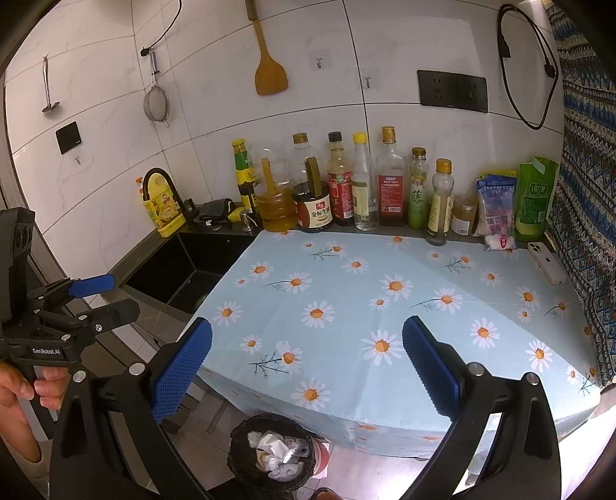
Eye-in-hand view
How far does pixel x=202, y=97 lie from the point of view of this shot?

Approximately 584 mm.

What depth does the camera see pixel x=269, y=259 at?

Approximately 576 mm.

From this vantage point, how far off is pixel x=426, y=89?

Approximately 384 mm.

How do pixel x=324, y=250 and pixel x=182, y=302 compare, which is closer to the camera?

Pixel x=324, y=250.

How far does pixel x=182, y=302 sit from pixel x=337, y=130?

Approximately 779 mm.

